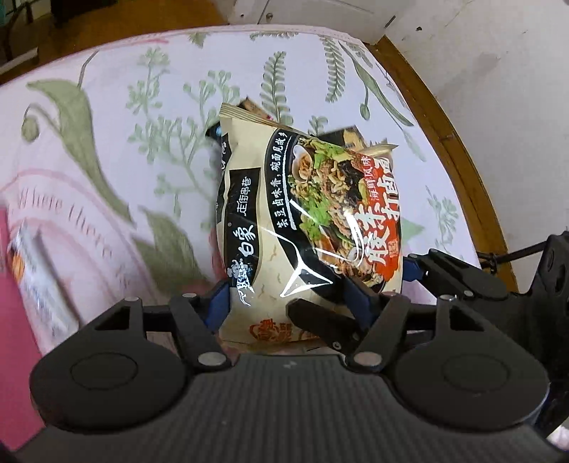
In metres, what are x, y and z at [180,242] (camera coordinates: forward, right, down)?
(0.198, -0.085, 0.018)

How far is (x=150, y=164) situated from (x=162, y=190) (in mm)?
29

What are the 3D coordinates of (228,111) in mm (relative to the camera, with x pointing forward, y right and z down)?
(180, -43, -80)

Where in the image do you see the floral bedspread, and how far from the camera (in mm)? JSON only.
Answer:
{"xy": [142, 106], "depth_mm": 222}

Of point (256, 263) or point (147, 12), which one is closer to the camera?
point (256, 263)

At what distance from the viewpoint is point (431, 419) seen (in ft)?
0.12

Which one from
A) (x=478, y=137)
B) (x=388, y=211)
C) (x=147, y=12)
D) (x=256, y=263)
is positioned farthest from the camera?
(x=478, y=137)

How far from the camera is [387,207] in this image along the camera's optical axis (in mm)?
179

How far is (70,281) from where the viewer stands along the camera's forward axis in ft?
0.50

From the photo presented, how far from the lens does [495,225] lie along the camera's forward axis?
3.800ft

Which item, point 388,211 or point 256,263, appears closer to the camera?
point 256,263

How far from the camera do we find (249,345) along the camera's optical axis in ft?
0.51

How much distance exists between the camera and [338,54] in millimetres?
367

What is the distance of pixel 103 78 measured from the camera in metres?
0.21

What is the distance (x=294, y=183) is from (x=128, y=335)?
0.13 m

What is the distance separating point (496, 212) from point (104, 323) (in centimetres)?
164.5

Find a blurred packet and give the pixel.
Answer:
(32, 270)

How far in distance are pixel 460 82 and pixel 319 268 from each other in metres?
1.52

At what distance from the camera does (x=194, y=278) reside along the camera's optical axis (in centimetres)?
19.3
